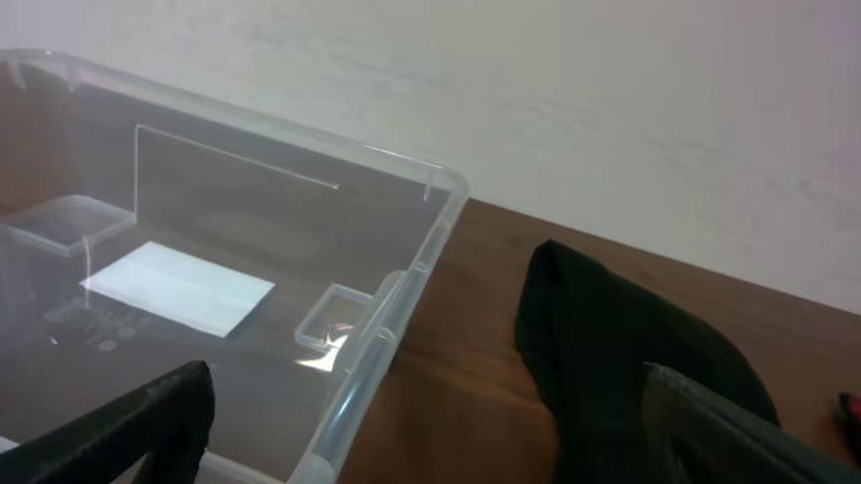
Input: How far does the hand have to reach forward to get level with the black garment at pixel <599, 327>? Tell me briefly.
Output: 9.2 in along the approach axis.
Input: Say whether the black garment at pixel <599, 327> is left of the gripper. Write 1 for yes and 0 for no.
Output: 0
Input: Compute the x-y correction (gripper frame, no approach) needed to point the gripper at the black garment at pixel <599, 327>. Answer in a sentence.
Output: It's 5.7 in to the right and 5.8 in down.
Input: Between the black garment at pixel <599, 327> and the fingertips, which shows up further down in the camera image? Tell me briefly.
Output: In the camera image, the fingertips appear further down.
